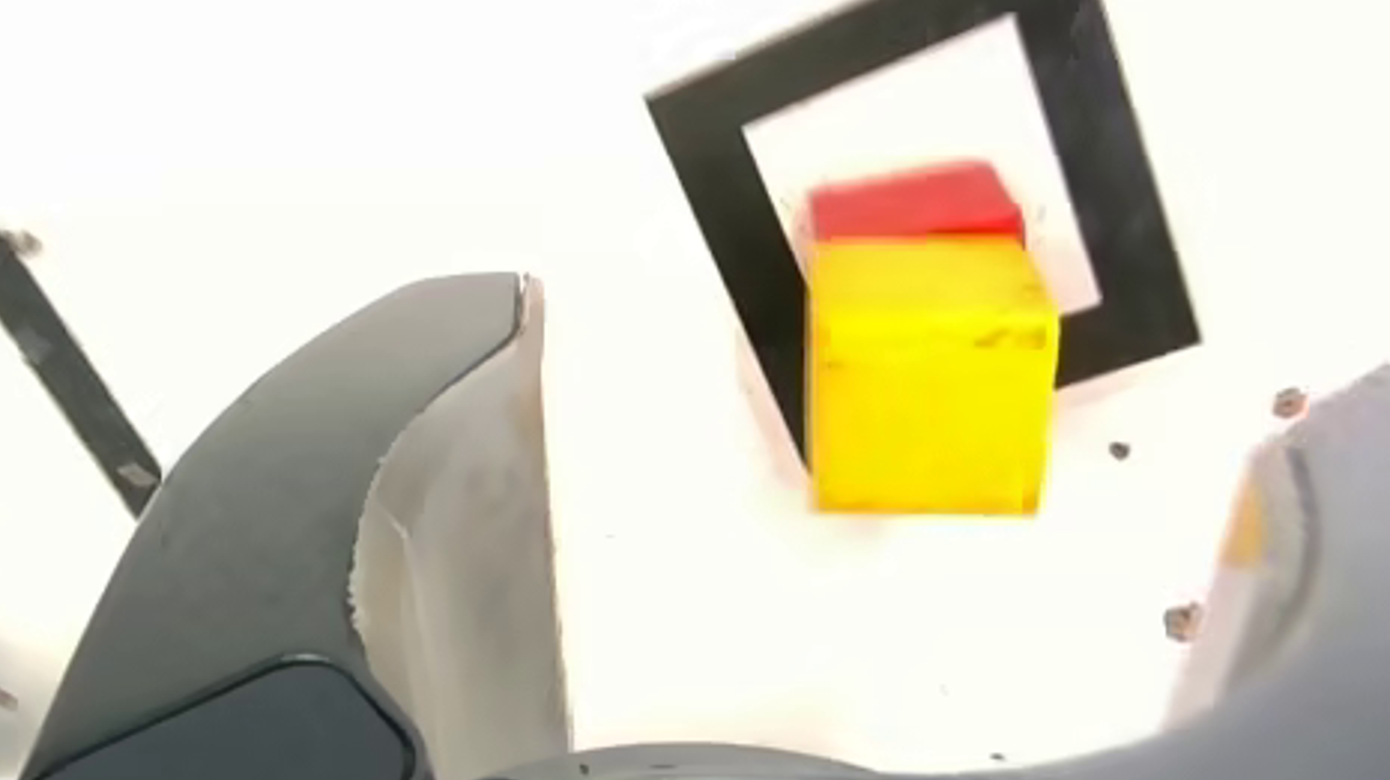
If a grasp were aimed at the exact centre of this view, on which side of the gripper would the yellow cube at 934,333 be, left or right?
right
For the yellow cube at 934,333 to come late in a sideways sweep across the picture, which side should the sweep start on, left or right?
left
